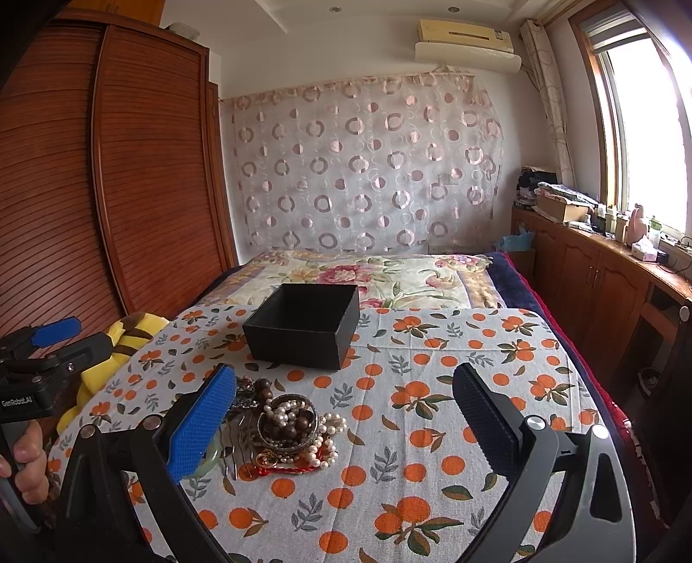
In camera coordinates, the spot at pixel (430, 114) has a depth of 1.65 m.
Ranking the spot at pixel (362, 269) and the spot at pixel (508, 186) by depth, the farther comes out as the spot at pixel (508, 186).
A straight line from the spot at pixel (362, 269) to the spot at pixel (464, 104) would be 1.62 m long.
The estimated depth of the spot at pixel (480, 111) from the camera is 1.55 m.
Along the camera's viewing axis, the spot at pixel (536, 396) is 0.22 m out.
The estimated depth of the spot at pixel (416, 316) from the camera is 0.40 m.
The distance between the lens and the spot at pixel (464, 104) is 1.55 m.
